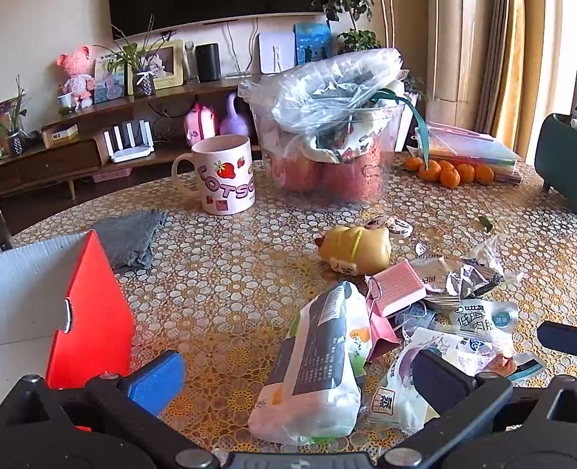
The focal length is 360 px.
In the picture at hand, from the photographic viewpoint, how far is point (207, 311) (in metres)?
0.33

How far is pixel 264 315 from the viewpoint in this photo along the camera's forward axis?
1.043ft

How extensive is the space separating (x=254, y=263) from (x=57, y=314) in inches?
8.52

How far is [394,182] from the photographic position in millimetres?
547

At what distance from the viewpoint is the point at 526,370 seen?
214 mm

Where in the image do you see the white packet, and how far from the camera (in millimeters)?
(317, 361), 197 millimeters

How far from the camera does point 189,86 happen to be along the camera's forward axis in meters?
1.65

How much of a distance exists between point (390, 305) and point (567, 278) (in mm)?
259

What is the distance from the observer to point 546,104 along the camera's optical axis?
1292mm

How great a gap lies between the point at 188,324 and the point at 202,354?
0.04m

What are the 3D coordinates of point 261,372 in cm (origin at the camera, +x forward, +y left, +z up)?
(26.5, 2.2, -10.7)

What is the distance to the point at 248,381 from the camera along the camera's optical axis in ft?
0.84

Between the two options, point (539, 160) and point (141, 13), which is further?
point (141, 13)

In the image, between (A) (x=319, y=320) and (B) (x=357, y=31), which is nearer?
(A) (x=319, y=320)

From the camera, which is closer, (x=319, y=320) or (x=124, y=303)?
(x=319, y=320)

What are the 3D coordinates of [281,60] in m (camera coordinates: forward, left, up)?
(1.776, 0.045, 0.945)

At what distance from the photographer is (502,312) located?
27.5 centimetres

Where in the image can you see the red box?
(93, 313)

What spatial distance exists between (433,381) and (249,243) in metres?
0.33
